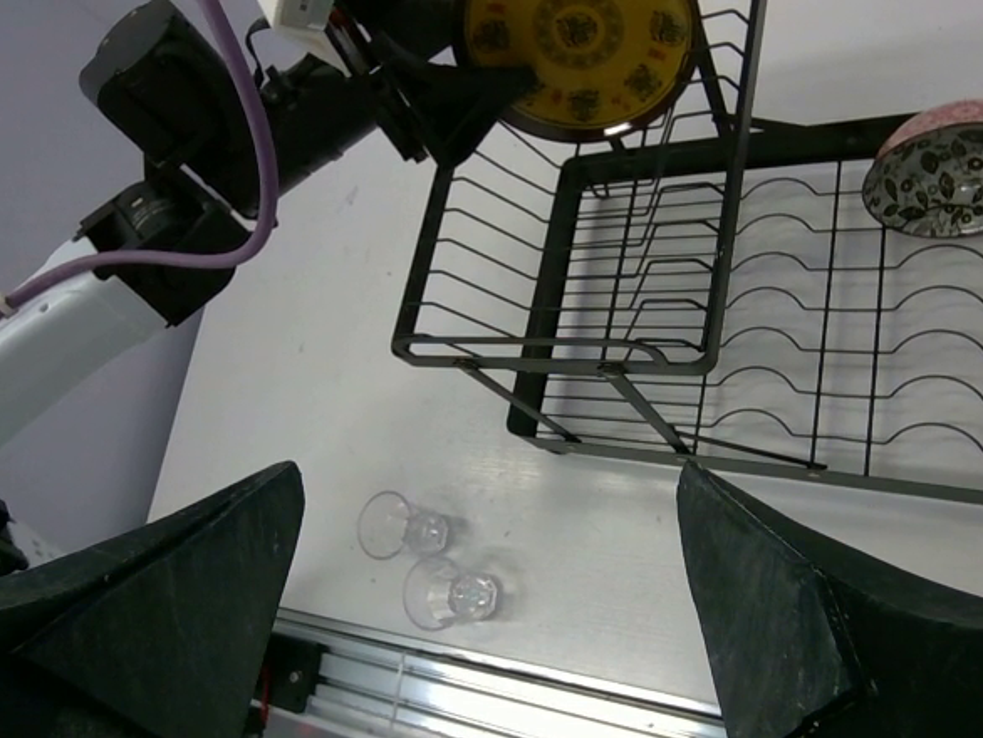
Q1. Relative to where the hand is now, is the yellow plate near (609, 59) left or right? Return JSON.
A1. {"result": "right"}

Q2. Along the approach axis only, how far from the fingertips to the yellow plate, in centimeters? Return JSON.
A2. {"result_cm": 35.0}

